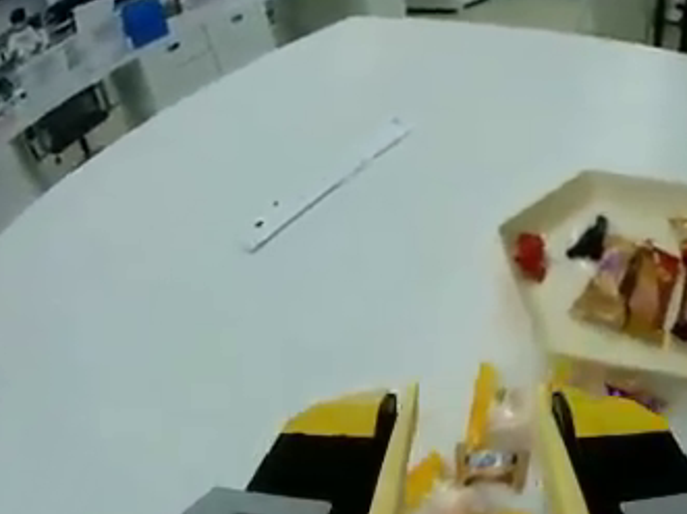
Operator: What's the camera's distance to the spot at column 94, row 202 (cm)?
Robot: Roughly 65.1 cm from the viewpoint.
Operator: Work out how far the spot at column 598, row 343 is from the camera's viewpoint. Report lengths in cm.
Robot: Its depth is about 25.4 cm.
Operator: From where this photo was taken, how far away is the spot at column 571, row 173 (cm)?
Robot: The depth is 39.8 cm.
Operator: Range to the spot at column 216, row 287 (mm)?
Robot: About 416 mm from the camera.
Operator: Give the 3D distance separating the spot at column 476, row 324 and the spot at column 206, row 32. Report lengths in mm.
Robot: Best guess: 2264 mm.
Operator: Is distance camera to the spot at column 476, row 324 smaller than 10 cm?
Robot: no
